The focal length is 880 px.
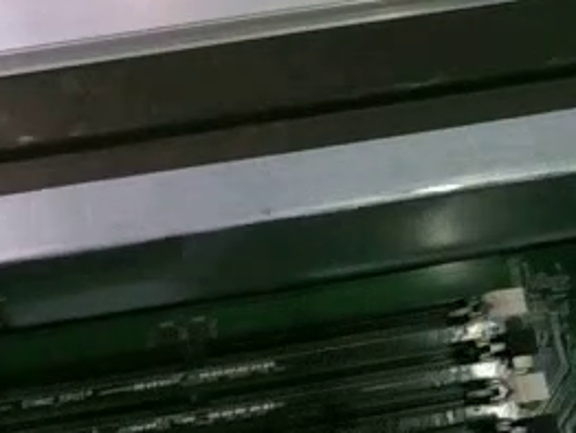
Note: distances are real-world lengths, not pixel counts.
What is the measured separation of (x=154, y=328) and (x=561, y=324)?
0.107m

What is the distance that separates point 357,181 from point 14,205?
0.109ft

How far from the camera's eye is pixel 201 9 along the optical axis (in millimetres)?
272

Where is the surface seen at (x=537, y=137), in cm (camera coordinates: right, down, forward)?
(2.4, -0.8, 9.1)

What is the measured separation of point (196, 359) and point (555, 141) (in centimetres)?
15.1

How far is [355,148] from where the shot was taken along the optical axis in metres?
0.088

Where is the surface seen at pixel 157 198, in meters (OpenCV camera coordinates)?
(-0.013, -0.002, 0.084)

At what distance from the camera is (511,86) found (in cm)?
9.2

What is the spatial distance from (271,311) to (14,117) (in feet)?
0.512

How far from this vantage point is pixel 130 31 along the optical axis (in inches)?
10.52

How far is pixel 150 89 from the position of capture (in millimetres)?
84

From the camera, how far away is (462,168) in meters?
0.089

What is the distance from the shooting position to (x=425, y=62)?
0.089m

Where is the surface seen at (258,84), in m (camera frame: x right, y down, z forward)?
(-0.003, -0.013, 0.086)

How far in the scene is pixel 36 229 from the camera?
0.081 meters

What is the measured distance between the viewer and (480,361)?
0.759 ft

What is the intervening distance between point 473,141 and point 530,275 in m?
0.165
